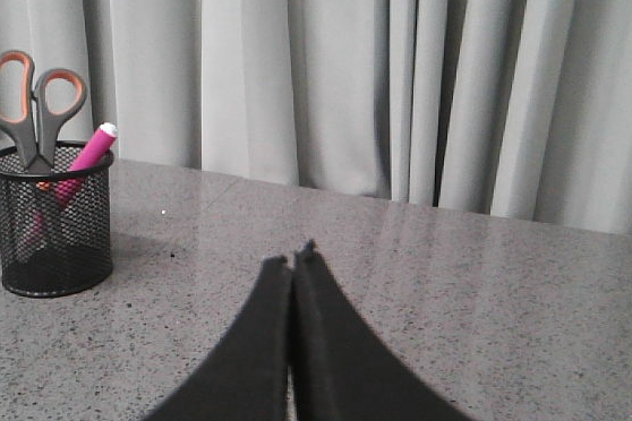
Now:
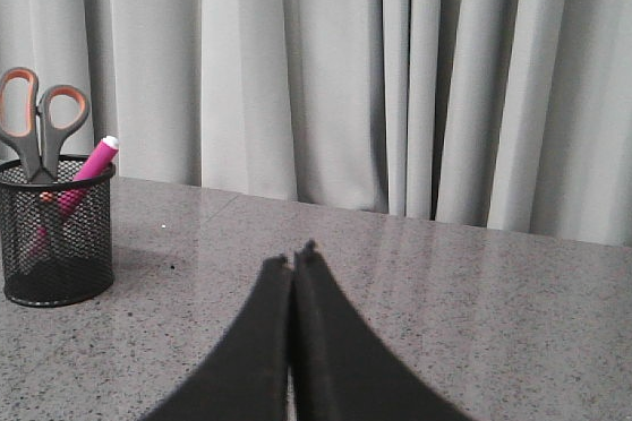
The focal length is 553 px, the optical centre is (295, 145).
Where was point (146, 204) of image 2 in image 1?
[146, 188]
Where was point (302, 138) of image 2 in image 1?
[304, 122]
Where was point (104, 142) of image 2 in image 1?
[102, 129]
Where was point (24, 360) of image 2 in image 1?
[22, 353]
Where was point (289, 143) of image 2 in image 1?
[291, 127]
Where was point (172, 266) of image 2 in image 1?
[172, 254]
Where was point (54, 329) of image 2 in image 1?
[53, 321]
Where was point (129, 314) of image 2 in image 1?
[128, 305]
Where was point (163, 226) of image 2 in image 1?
[163, 212]
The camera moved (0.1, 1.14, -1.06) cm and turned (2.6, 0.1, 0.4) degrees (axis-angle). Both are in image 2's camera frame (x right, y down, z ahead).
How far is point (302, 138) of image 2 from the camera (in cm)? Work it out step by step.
Match in image 1: (304, 122)
Lens distortion: small
With the camera's turn undone = (304, 122) rotated by (-2.6, -0.1, -0.4) degrees = (303, 147)
Parallax in y = 147 - 138 = 9 px, too small to triangulate
Estimated depth ≈ 71.6 cm
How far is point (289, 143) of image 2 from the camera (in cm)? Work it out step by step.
Match in image 1: (291, 127)
Lens distortion: small
With the camera's turn undone = (291, 127) rotated by (-2.6, -0.1, -0.4) degrees = (290, 152)
Parallax in y = 152 - 143 = 9 px, too small to triangulate
Estimated depth ≈ 70.1 cm
